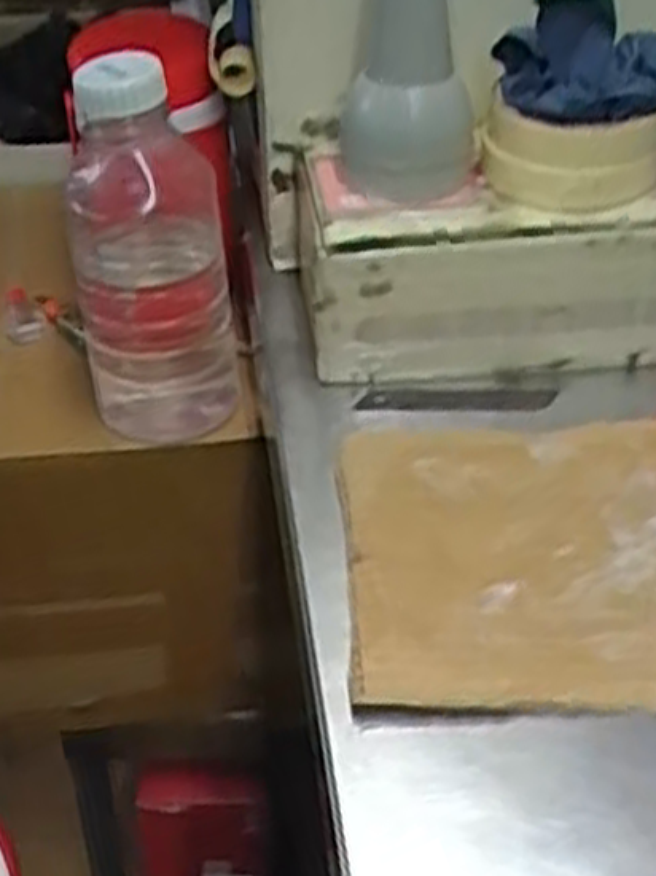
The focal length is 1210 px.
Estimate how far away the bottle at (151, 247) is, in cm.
69.0
